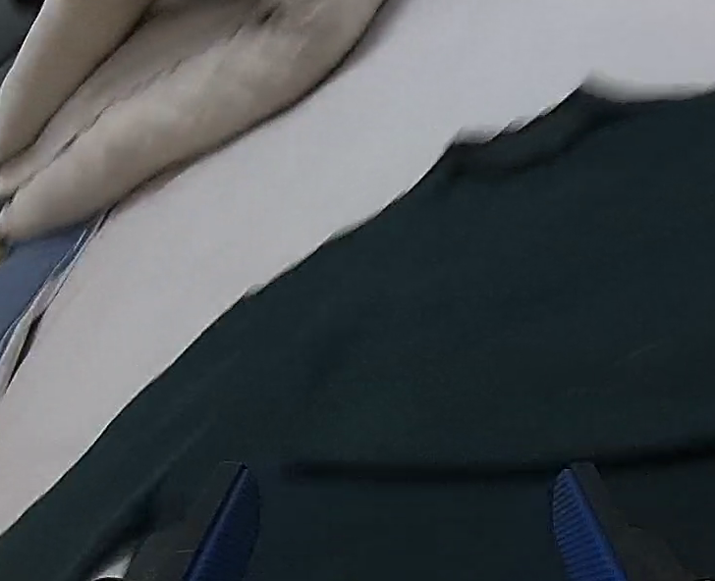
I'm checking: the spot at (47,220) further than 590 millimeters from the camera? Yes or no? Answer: Yes.
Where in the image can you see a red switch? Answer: I can't answer that: there isn't a red switch in the photo.
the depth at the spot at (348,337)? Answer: 303 millimeters.
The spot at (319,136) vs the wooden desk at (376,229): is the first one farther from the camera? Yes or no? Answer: I don't see any wooden desk in this image.
